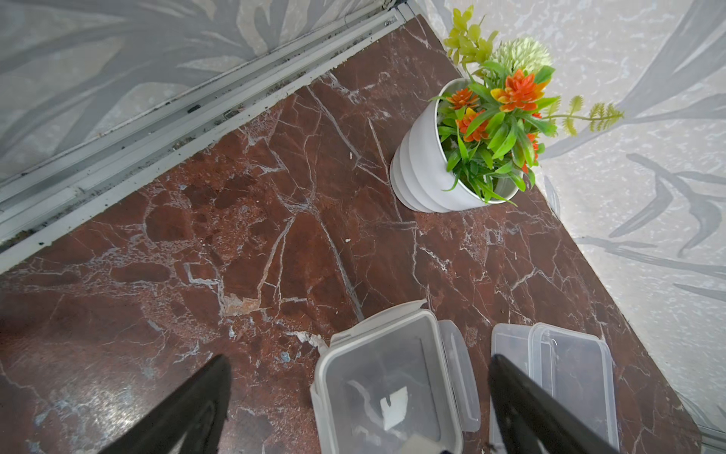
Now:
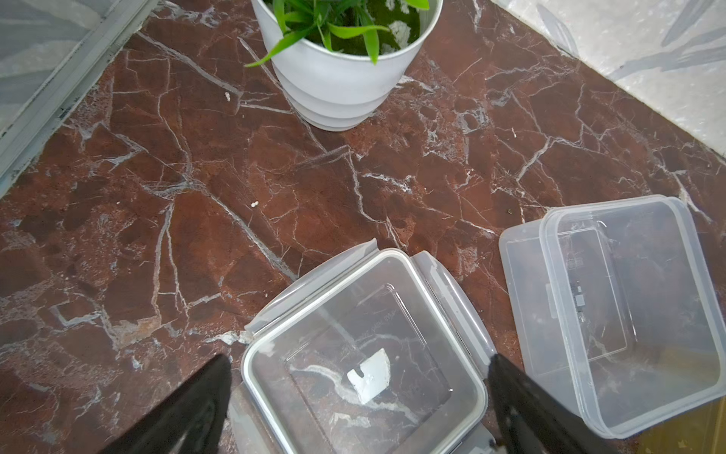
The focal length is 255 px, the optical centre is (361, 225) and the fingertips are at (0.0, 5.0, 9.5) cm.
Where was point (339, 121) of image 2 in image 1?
[419, 205]
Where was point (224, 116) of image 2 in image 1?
[344, 168]
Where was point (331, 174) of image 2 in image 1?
[400, 238]
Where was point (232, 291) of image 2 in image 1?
[315, 300]
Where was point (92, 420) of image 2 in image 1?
[185, 369]
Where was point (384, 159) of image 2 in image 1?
[435, 241]
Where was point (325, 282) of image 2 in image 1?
[385, 322]
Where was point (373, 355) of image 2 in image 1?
[399, 390]
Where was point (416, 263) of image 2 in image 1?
[440, 326]
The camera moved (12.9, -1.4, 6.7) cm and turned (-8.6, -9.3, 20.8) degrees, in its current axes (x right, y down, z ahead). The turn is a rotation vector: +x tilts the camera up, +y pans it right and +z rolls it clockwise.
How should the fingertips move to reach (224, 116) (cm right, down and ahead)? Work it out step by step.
Match in image 1: (344, 168)
Lens distortion: small
Without the rotation = (344, 168) rotated by (8.6, 9.3, -20.8) degrees = (358, 130)
Parallax in x = 358 − 224 = 134 px
Pixels from centre = 358 − 361 = -3 px
Depth = (focal length × move right − pixels from centre × move ahead) / parallax = (255 × 12.9 − (-3) × 6.7) / 134 = (3289.5 − (-20.1)) / 134 = 3309.6 / 134 = 24.7 cm
Right of the camera ≈ -13.3 cm
Down from the camera ≈ -9.9 cm
Offset = (right, down, depth) − fingertips = (-13.3, -9.9, 24.7) − (0.0, 5.0, 9.5) = (-13.3, -14.9, 15.2) cm
Would the fingertips close on that exact spot? no
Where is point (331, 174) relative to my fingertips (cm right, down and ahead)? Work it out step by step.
Match in image 1: (400, 238)
Lens distortion: small
Without the rotation = (400, 238) rotated by (8.6, 9.3, -20.8) degrees = (439, 177)
Parallax in x = 439 − 331 = 108 px
Pixels from centre = 439 − 361 = 78 px
Depth = (focal length × move right − pixels from centre × move ahead) / parallax = (255 × 12.9 − 78 × 6.7) / 108 = (3289.5 − 522.6) / 108 = 2766.9 / 108 = 25.6 cm
Right of the camera ≈ -3.0 cm
Down from the camera ≈ -4.8 cm
Offset = (right, down, depth) − fingertips = (-3.0, -4.8, 25.6) − (0.0, 5.0, 9.5) = (-3.0, -9.8, 16.1) cm
Would the fingertips close on that exact spot? no
